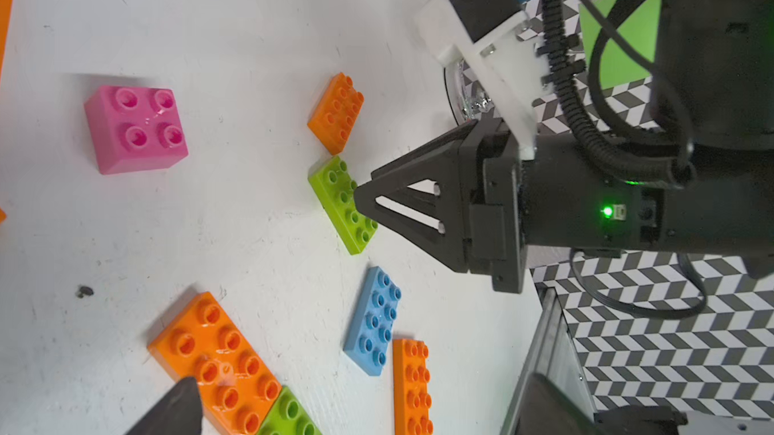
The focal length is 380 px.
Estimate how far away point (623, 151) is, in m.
0.171
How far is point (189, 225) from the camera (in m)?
0.194
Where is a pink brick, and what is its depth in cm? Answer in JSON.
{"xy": [133, 118], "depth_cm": 16.6}
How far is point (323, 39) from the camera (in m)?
0.327
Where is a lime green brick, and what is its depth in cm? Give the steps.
Pixel: (331, 182)
Edges: (324, 166), (366, 245)
Size in the image = √((366 - 324)² + (245 - 166)²) = 89 px
Real size ≈ 6.2 cm
Depth = focal length · real size / size in the image = 380 · 6.2 / 89 = 26.5 cm
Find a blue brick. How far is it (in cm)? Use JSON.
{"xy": [377, 304], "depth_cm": 27.3}
